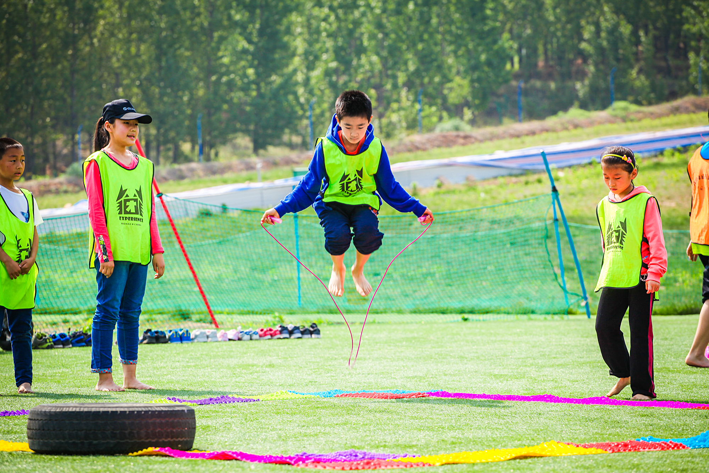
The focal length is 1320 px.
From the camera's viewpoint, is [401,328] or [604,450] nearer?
[604,450]

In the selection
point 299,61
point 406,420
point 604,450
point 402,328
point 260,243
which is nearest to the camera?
point 604,450

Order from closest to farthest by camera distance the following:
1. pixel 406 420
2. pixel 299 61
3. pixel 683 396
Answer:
pixel 406 420 < pixel 683 396 < pixel 299 61

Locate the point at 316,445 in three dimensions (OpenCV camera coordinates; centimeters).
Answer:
(-18, 96, 608)

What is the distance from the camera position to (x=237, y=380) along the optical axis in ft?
34.2

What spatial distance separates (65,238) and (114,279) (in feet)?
76.0

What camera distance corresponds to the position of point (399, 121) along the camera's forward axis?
253 ft

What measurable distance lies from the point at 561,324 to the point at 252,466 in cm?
1370

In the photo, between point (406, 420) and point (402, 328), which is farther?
point (402, 328)

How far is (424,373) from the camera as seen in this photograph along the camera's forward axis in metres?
10.9

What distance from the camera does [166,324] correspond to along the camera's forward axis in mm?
19547

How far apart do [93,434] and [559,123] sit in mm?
62180

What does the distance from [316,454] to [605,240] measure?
3.87 m

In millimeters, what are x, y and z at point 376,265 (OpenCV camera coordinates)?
(483, 642, 28875)

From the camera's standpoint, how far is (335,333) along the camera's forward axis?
17.6 m

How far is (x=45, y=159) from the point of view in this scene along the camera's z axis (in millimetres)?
69750

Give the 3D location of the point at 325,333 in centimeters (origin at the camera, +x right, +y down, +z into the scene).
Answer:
(-39, 130, 1777)

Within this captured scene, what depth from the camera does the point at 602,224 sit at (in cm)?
909

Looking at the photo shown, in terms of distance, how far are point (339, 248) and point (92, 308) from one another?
470 inches

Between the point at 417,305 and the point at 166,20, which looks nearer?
the point at 417,305

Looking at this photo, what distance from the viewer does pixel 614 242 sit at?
8789 millimetres

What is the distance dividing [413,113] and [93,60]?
61.5 feet

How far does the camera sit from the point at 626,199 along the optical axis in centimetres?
879
